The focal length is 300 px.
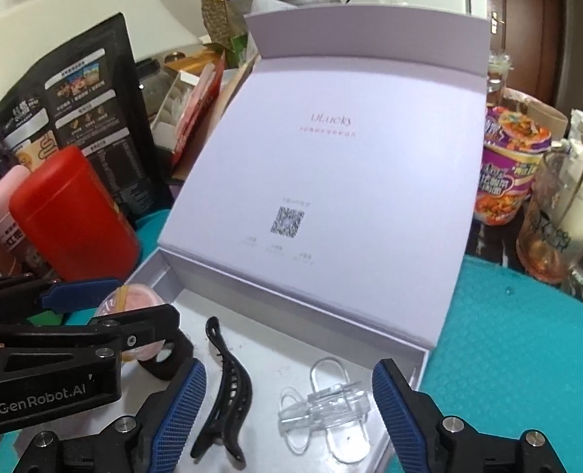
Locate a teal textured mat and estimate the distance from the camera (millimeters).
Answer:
(538, 365), 158 millimeters

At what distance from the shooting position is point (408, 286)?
158mm

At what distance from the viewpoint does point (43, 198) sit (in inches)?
8.14

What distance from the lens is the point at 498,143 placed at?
0.738 ft

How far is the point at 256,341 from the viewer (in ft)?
0.726

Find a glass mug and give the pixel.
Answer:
(567, 236)

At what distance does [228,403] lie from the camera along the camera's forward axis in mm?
173

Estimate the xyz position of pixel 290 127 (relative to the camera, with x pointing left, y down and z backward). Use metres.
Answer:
(0.001, -0.087, -0.230)

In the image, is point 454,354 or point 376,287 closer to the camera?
point 376,287

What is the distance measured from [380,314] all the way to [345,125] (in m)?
0.137

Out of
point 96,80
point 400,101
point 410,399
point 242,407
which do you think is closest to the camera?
point 410,399

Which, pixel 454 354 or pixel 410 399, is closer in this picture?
pixel 410 399

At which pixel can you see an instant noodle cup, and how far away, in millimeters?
(508, 167), 229 millimeters

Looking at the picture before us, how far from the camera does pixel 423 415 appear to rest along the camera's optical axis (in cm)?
7.2

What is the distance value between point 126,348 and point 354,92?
23.3 centimetres

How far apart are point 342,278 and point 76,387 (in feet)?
0.474

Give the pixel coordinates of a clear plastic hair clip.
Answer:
(326, 409)

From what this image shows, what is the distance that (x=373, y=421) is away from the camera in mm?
164

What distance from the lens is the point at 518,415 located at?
139 millimetres

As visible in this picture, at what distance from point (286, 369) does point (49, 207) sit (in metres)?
0.252

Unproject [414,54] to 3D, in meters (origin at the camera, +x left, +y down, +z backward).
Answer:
(-0.103, -0.159, -0.211)
